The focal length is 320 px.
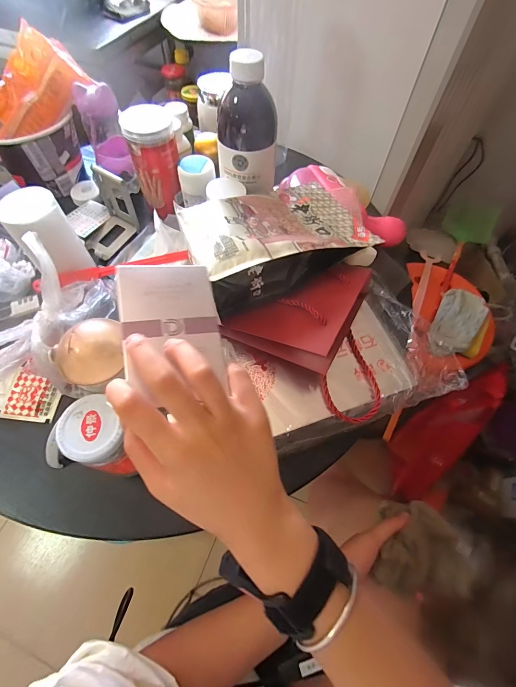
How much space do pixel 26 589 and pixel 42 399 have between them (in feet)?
2.77

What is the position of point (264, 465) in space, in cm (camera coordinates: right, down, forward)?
(0.5, 8.5, 22.6)

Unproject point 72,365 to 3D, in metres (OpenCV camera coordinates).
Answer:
(-0.171, 0.021, 0.298)

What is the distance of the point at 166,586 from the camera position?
949 mm

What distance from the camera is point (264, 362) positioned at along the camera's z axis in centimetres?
38.1

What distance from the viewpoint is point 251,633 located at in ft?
1.12

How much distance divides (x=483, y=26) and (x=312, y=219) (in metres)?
0.39

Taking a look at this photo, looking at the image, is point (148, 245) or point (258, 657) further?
point (148, 245)

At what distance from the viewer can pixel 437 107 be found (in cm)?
54.2

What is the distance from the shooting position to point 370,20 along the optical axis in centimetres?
51.9

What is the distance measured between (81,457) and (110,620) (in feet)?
3.23

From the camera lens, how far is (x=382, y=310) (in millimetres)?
444

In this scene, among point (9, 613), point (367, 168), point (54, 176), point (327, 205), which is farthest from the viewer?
point (9, 613)

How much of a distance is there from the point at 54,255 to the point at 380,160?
61.2 cm

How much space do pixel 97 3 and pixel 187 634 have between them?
1325 mm

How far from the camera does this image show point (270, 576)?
217 mm

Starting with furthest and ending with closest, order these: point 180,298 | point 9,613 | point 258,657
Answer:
point 9,613, point 258,657, point 180,298

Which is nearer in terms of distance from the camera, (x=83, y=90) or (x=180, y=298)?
(x=180, y=298)

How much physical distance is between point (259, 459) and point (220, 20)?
3.520 ft

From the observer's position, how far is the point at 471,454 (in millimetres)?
862

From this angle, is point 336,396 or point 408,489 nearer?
point 336,396

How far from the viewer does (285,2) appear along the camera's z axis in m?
0.49

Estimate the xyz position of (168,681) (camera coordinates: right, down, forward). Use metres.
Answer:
(-0.077, 0.292, 0.278)
